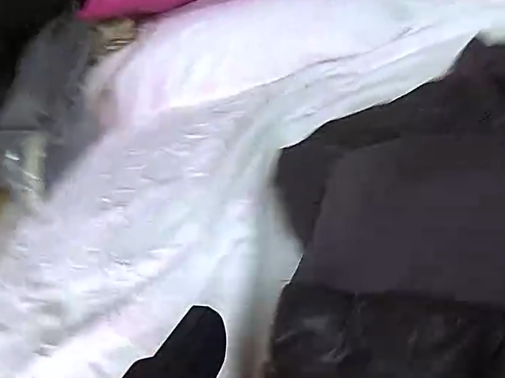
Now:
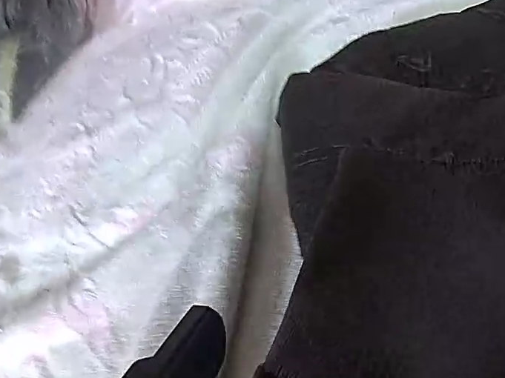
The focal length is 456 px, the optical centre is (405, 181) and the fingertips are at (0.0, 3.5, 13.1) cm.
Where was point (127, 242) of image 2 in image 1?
[167, 272]
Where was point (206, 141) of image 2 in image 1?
[220, 199]
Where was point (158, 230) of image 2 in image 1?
[191, 262]
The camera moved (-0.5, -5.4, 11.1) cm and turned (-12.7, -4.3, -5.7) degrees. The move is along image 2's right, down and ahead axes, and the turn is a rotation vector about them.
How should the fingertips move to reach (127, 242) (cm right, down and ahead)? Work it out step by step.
Match in image 1: (167, 272)
Lens distortion: large, but it mostly cancels out here
With the camera's turn undone = (167, 272) rotated by (12.7, 4.3, 5.7) degrees = (209, 147)
Shift in y = 147 − 242 = -95 px
Pixels from centre = 147 − 181 = -34 px
Depth = (focal length × move down − pixels from centre × move ahead) ÷ shift = (456 × (-5.4) − (-34) × 11.1) ÷ (-95) = (-2462.4 − (-377.4)) ÷ (-95) = -2085 ÷ (-95) = 21.9 cm
Right of the camera ≈ -15.5 cm
Down from the camera ≈ 3.4 cm
Offset = (right, down, depth) − fingertips = (-15.5, 3.4, 21.9) − (0.0, 3.5, 13.1) = (-15.5, -0.1, 8.8) cm
Between the fingers? no
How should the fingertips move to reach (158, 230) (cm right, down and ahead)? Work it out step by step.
Match in image 1: (191, 262)
Lens distortion: large, but it mostly cancels out here
With the camera's turn undone = (191, 262) rotated by (12.7, 4.3, 5.7) degrees = (232, 140)
Shift in y = 140 − 230 = -90 px
Pixels from centre = 140 − 181 = -41 px
Depth = (focal length × move down − pixels from centre × move ahead) ÷ shift = (456 × (-5.4) − (-41) × 11.1) ÷ (-90) = (-2462.4 − (-455.1)) ÷ (-90) = -2007.3 ÷ (-90) = 22.3 cm
Right of the camera ≈ -13.6 cm
Down from the camera ≈ 2.7 cm
Offset = (right, down, depth) − fingertips = (-13.6, 2.7, 22.3) − (0.0, 3.5, 13.1) = (-13.6, -0.8, 9.2) cm
Between the fingers? no
